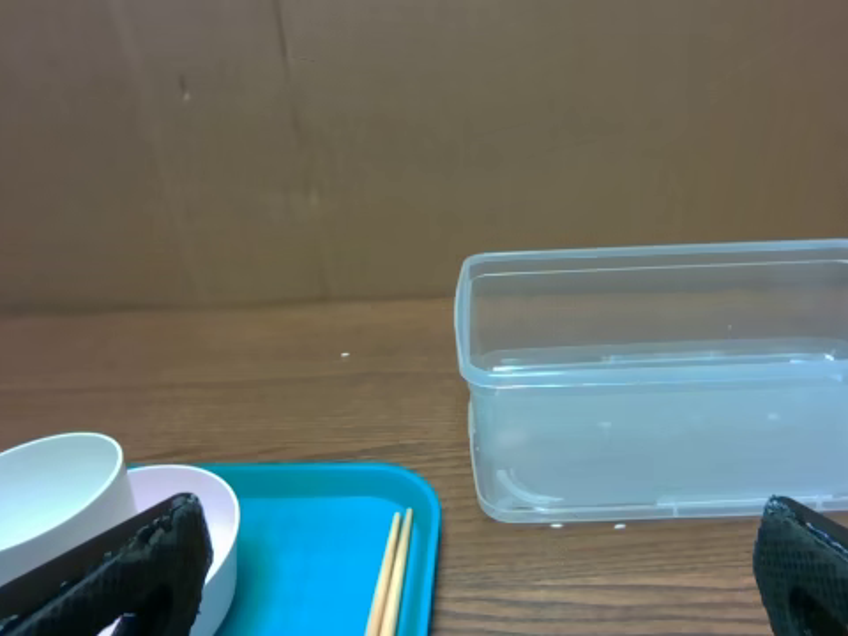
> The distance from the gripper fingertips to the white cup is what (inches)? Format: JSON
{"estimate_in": 10.1}
